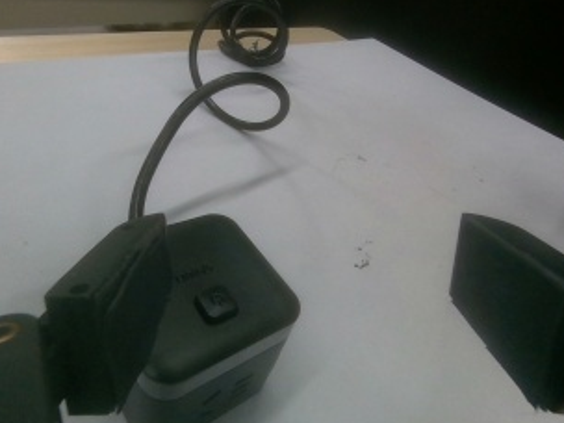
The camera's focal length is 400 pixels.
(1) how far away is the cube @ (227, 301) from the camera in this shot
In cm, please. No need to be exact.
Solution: 13 cm.
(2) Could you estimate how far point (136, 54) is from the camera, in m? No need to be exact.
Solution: 0.38 m.
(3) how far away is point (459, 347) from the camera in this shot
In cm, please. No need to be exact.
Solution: 22 cm.
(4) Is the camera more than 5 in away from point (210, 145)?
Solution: Yes.
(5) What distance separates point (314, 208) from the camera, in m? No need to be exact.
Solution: 0.28 m.
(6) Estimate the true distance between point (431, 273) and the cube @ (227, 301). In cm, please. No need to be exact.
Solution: 18 cm.
